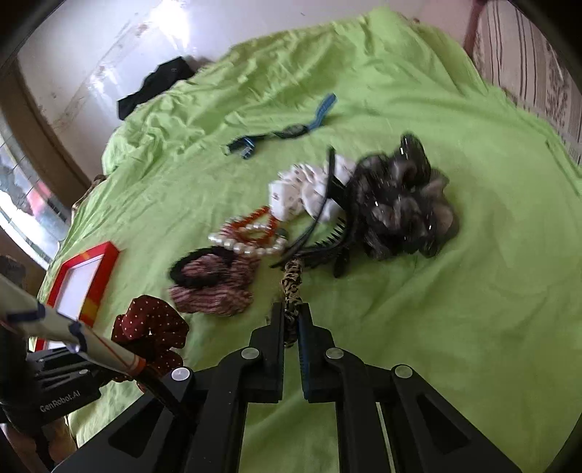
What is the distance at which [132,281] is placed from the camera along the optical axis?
24.6 cm

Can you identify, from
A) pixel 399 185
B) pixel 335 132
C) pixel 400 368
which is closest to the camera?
pixel 400 368

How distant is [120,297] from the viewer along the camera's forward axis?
0.778 ft

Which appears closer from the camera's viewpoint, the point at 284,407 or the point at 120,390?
the point at 284,407

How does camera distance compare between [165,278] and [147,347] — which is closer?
[147,347]

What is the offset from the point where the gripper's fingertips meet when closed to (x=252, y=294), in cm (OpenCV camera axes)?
(-3.0, -0.1, 5.1)

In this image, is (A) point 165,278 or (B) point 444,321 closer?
(B) point 444,321

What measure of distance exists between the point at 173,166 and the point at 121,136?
12.99 inches

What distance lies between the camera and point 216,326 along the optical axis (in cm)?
17.2

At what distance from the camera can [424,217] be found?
0.127 meters

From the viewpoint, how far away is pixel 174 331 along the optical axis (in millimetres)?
157

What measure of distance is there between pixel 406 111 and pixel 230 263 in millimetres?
316

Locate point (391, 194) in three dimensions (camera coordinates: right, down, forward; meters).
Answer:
(0.070, -0.038, 0.135)

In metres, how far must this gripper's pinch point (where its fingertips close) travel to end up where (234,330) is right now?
0.061

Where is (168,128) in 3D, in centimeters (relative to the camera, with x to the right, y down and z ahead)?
(-30.4, -31.4, 45.2)

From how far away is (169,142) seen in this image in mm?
470

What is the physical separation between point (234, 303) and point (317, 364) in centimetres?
10.6

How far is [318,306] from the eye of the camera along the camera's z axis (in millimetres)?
157

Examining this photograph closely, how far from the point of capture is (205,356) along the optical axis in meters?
0.157

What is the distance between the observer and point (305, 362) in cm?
7.5

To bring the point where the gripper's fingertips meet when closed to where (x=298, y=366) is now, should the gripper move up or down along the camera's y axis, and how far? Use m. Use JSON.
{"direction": "down", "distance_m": 0.039}

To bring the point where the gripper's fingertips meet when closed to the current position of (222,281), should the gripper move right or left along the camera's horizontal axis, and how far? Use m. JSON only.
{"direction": "left", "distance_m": 0.052}

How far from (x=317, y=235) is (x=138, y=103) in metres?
0.766

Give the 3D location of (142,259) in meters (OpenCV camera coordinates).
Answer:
(-0.202, 0.012, 0.265)

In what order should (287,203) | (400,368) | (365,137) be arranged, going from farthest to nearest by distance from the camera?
(365,137) > (287,203) > (400,368)

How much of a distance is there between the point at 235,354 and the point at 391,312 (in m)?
0.103

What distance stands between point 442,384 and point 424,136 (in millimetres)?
275
